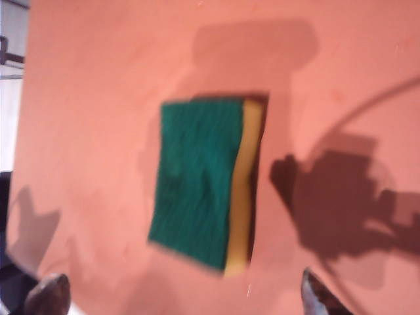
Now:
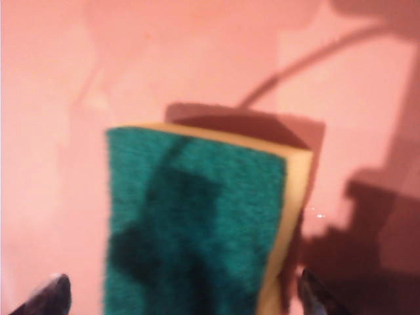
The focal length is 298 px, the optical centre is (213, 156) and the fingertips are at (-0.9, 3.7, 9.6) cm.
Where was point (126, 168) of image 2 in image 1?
[170, 123]
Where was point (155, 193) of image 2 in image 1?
[184, 134]
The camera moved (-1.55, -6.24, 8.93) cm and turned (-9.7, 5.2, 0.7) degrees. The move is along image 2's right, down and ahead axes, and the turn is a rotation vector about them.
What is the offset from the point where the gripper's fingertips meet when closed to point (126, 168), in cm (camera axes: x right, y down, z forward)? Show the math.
In image 1: (170, 123)
Lens distortion: small
Corrected for the turn = (170, 123) rotated by (9.7, -5.2, -0.7) degrees = (139, 70)
Shift in y = 70 - 168 = -98 px
Pixels from centre = 70 - 156 = -86 px
Depth = (focal length × move down - pixels from centre × move ahead) / shift = (298 × (-6.24) - (-86) × 8.93) / (-98) = (-1859.52 - (-767.98)) / (-98) = -1091.54 / (-98) = 11.1 cm
Right of the camera = (x - centre x) × depth / focal length = (126 - 213) × 11.1 / 298 = -3.2 cm
Down from the camera = (y - centre y) × depth / focal length = (168 - 156) × 11.1 / 298 = 0.4 cm
Offset = (right, down, depth) - fingertips = (-3.2, 0.4, 11.1) - (-0.9, 3.7, 9.6) = (-2.3, -3.3, 1.5) cm
Between the fingers? no
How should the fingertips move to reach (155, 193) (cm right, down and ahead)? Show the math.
In image 1: (184, 134)
Lens distortion: small
Corrected for the turn = (184, 134) rotated by (9.7, -5.2, -0.7) degrees = (155, 82)
Shift in y = 82 - 193 = -111 px
Pixels from centre = 82 - 156 = -74 px
Depth = (focal length × move down - pixels from centre × move ahead) / shift = (298 × (-6.24) - (-74) × 8.93) / (-111) = (-1859.52 - (-660.82)) / (-111) = -1198.7 / (-111) = 10.8 cm
Right of the camera = (x - centre x) × depth / focal length = (155 - 213) × 10.8 / 298 = -2.1 cm
Down from the camera = (y - centre y) × depth / focal length = (193 - 156) × 10.8 / 298 = 1.3 cm
Offset = (right, down, depth) - fingertips = (-2.1, 1.3, 10.8) - (-0.9, 3.7, 9.6) = (-1.2, -2.4, 1.2) cm
Between the fingers? no
